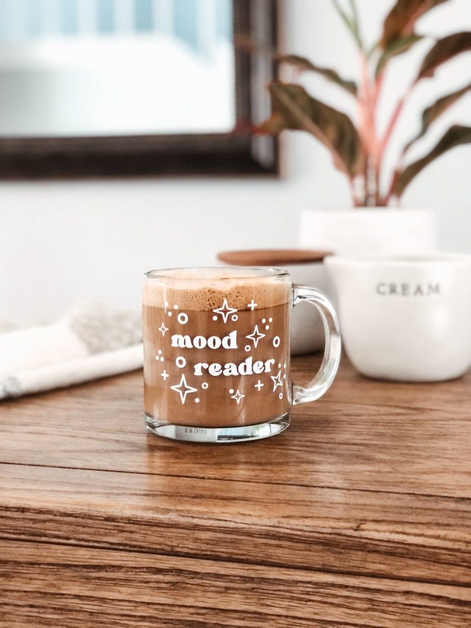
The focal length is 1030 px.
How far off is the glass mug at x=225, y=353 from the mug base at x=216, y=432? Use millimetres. 44 mm.
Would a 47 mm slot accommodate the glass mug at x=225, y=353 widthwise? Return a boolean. False
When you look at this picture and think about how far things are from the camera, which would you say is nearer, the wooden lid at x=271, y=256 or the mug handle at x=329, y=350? The mug handle.
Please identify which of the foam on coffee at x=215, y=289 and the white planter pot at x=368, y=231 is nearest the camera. The foam on coffee.
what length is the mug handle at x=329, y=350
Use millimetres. 65 mm.
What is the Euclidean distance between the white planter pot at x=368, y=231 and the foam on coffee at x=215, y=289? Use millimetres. 345 mm.
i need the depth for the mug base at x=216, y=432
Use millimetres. 573 mm.
